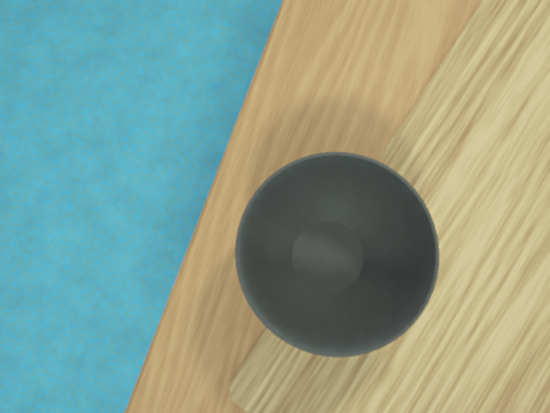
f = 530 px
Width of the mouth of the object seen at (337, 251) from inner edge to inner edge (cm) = 9.1
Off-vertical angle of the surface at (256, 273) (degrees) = 28
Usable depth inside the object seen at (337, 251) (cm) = 4.9
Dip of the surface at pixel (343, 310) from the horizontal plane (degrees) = 44
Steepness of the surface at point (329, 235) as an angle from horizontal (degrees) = 0
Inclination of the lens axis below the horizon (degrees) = 82
